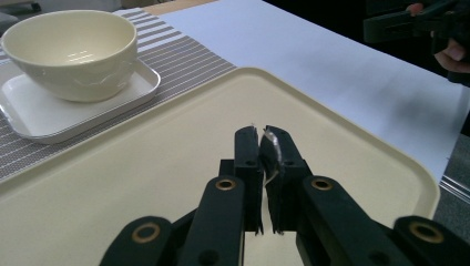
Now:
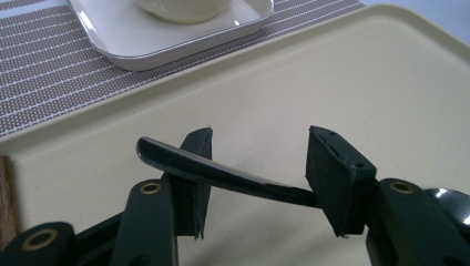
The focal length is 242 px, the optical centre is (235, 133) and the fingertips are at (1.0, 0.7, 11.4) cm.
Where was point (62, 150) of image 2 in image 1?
out of view
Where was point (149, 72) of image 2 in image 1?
[63, 143]
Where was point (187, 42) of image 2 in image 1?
[97, 115]
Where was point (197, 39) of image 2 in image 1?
[105, 111]
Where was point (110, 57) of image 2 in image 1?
[30, 138]
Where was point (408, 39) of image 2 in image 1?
[265, 88]
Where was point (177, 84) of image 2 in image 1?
[84, 149]
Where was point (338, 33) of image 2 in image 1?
[214, 91]
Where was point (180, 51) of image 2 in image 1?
[90, 123]
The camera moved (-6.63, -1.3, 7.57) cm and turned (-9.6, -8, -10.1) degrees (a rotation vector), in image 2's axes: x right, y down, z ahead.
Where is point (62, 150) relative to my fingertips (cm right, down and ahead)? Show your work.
In image 1: out of view, so can't triangulate
Depth by eye ≈ 13.2 cm
Right of the camera ≈ -9.6 cm
Down from the camera ≈ 0.9 cm
Offset = (right, down, depth) - fingertips = (-9.6, 0.9, 13.2) - (1.0, 0.7, 11.4) = (-10.6, 0.2, 1.8) cm
Would closing now pinch that exact spot? no
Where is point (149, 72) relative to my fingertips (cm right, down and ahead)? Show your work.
In image 1: (63, 143)
Lens distortion: small
With the camera's turn undone = (63, 143) rotated by (9.6, 8, 10.1) degrees = (111, 78)
Disparity in x = 111 - 149 = -38 px
Pixels from centre = 111 - 235 = -124 px
Depth = (focal length · move right - pixels from centre · move ahead) / disparity = (242 · (-6.63) - (-124) · 7.57) / (-38) = (-1604.46 - (-938.68)) / (-38) = -665.78 / (-38) = 17.5 cm
Right of the camera = (x - centre x) · depth / focal length = (149 - 235) · 17.5 / 242 = -6.2 cm
Down from the camera = (y - centre y) · depth / focal length = (72 - 133) · 17.5 / 242 = -4.4 cm
Offset = (right, down, depth) - fingertips = (-6.2, -4.4, 17.5) - (1.0, 0.7, 11.4) = (-7.2, -5.1, 6.1) cm
Would closing now pinch that exact spot? no
